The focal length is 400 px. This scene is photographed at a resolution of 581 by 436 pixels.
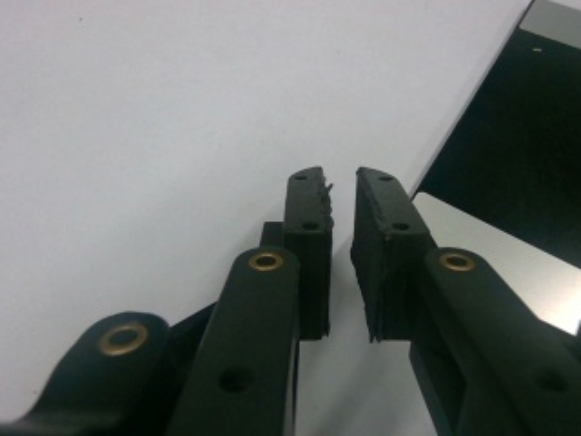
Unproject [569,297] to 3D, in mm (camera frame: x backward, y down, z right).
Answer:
(-103, 22, 77)

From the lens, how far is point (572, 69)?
15.6cm

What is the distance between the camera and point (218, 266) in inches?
4.75

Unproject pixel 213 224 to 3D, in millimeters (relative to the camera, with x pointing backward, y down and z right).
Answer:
(-128, 2, -25)

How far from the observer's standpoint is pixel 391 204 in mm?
85

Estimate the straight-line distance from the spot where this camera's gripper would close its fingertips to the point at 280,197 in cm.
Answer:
2.9

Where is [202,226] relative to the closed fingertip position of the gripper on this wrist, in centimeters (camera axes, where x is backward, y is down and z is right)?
(-2.1, 0.7, -3.9)

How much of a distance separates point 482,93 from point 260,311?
13.7 cm

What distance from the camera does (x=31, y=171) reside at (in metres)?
0.143

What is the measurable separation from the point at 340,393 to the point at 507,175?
0.300 ft

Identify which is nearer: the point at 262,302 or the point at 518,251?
the point at 262,302

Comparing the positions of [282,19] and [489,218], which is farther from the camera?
[282,19]

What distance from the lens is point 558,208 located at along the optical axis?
0.124 metres

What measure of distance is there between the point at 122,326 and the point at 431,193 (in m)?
0.102

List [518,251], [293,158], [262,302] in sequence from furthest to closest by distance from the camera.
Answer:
1. [293,158]
2. [518,251]
3. [262,302]

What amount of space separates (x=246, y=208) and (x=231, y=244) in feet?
0.045

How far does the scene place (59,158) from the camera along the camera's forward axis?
146mm

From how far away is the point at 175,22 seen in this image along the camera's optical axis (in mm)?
184

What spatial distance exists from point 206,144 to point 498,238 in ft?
0.344

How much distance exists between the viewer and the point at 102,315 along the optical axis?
0.115 m

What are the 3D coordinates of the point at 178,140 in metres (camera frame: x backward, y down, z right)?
(-0.147, -0.028, -0.041)

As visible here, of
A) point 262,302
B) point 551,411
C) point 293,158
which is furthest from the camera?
point 293,158

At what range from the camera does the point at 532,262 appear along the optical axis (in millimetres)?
115

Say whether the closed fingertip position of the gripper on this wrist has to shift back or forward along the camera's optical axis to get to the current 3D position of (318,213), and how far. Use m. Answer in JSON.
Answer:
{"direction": "back", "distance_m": 0.022}

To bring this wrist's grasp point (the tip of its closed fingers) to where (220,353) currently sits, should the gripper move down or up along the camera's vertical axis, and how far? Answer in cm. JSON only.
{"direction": "down", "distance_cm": 2.3}

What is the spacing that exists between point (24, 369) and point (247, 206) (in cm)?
7.5
